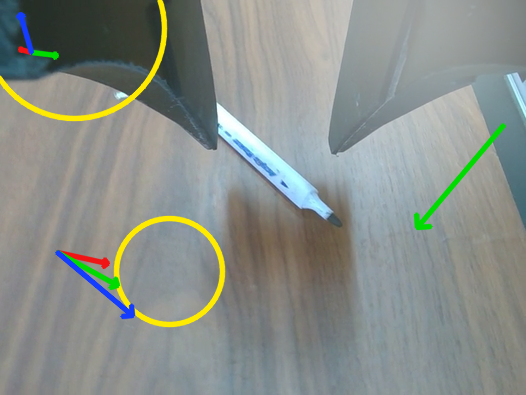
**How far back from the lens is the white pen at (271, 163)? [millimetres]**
167 millimeters

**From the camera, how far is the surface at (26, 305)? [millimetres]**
158 millimeters

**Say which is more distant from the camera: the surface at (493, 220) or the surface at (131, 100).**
The surface at (131, 100)

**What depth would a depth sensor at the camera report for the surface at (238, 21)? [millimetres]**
231 millimeters

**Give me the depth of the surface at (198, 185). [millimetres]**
176 millimeters

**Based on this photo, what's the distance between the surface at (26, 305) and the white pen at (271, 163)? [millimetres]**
142 millimeters

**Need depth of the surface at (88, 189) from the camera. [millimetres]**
183 millimeters

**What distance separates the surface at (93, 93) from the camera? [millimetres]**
216 millimeters

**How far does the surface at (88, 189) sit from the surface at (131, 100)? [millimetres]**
66 millimeters

